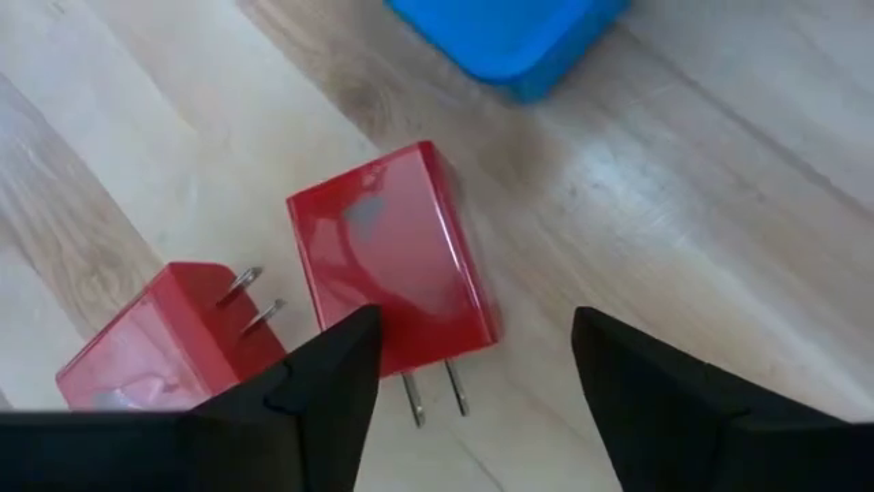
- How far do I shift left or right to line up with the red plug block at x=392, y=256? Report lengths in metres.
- Roughly 0.022 metres left.
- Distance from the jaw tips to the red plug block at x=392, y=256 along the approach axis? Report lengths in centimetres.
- Roughly 0.6 centimetres.
